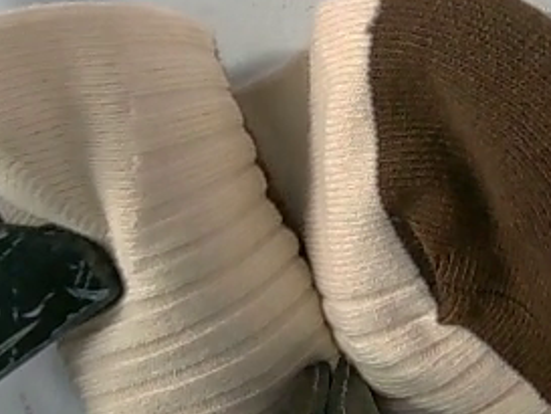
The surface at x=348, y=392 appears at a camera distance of 0.124 meters.
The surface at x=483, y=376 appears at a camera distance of 0.114 meters.
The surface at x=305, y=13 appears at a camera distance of 0.148 meters.
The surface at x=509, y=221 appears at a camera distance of 0.107 meters.
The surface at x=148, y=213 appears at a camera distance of 0.128 meters.
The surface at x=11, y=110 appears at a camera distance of 0.124 meters.
